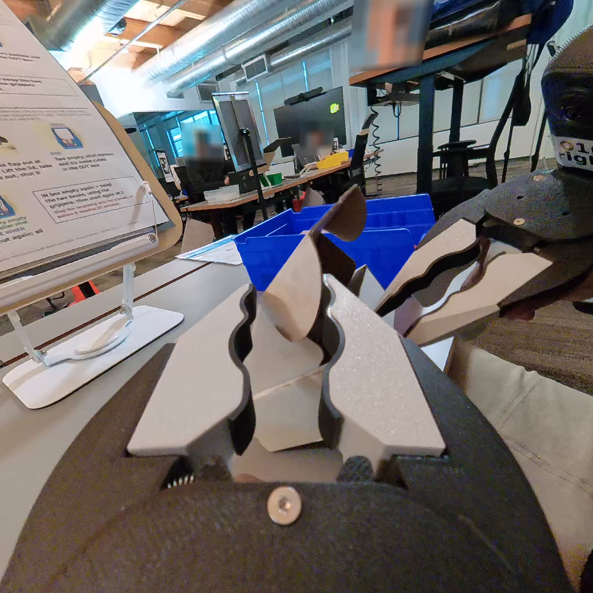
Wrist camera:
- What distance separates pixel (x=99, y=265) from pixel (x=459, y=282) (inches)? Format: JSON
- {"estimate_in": 18}
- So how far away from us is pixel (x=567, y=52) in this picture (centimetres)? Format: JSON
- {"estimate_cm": 15}
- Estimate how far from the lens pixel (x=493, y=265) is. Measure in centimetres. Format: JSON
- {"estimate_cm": 19}
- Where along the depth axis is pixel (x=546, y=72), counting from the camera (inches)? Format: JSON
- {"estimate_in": 6}
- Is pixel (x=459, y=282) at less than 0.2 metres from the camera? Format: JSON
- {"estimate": false}
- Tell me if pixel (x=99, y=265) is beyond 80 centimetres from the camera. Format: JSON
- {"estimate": false}
